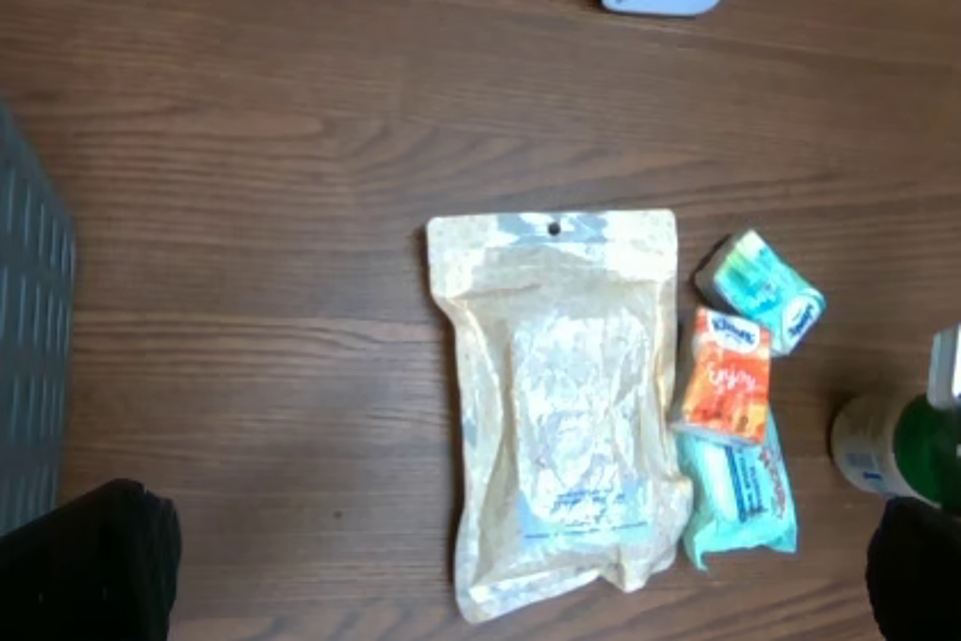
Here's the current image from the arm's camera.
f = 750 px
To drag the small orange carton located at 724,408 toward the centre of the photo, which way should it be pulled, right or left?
Left
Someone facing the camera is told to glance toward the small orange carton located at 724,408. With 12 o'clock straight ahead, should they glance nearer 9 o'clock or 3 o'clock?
9 o'clock
